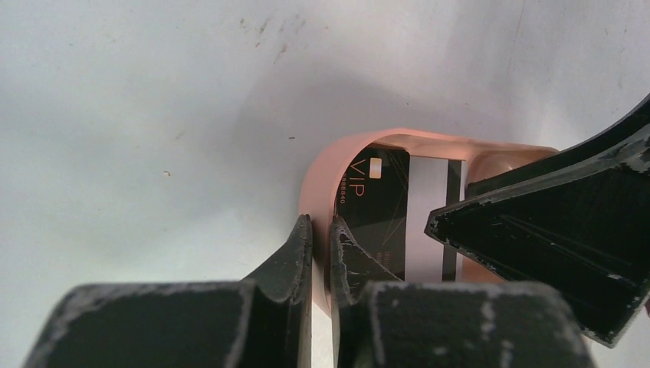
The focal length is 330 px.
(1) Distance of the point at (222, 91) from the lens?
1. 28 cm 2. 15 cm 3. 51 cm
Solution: 2
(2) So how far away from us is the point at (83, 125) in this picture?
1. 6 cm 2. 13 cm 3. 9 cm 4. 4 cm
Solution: 2
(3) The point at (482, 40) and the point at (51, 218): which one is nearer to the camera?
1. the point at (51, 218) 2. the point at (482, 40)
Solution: 1
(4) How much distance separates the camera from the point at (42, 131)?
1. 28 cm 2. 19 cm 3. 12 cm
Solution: 3
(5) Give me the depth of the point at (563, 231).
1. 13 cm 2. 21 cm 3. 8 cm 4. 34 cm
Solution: 1
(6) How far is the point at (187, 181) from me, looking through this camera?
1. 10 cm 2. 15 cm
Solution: 2
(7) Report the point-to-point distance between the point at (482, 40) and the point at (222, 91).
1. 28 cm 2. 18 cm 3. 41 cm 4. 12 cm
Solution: 2
